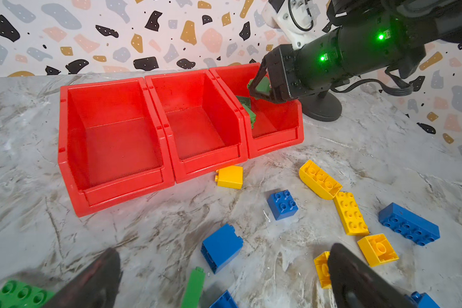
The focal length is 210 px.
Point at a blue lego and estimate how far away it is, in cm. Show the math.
Location: (395, 218)
Edge pixels: (403, 236), (415, 214)
Apparent size = sqrt((415 - 403)**2 + (236 - 214)**2) = 25 px
Real size ~ 3.6 cm
Distance = focal length * real size / apparent size = 210 * 3.6 / 25 = 30.2 cm
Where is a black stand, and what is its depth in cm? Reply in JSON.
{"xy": [322, 106], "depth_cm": 49.1}
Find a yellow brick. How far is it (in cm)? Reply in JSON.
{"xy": [353, 223], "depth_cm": 31.2}
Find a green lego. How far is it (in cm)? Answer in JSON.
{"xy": [18, 300], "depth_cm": 20.2}
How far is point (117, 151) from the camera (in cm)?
34.8
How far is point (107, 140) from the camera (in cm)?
35.9
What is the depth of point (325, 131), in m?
0.461
